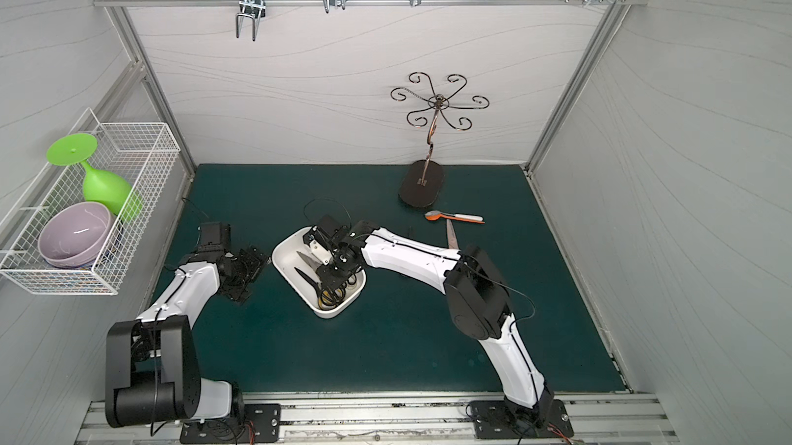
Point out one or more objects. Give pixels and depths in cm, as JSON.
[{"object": "green plastic goblet", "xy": [118, 194], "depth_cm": 64.2}, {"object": "white wire basket", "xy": [101, 197], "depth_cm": 64.7}, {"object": "brown metal hook stand", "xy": [415, 190], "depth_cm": 117.1}, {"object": "aluminium base rail", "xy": [309, 422], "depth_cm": 76.7}]
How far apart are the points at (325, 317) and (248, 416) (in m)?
0.26
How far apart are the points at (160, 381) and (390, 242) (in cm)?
39.7
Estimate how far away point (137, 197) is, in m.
0.66
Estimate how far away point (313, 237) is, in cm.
77.2
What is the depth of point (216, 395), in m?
0.61
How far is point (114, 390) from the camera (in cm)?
42.8
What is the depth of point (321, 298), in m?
0.91
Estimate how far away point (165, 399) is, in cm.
43.1
